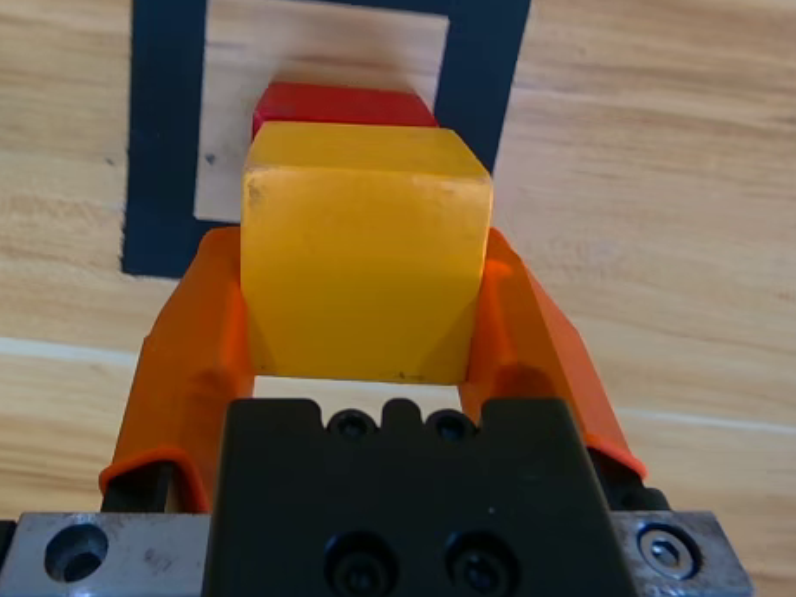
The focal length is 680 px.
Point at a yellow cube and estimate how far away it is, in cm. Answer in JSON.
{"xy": [364, 217], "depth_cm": 11.6}
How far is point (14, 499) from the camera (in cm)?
23.0
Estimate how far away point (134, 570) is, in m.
0.074
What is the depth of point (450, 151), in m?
0.129
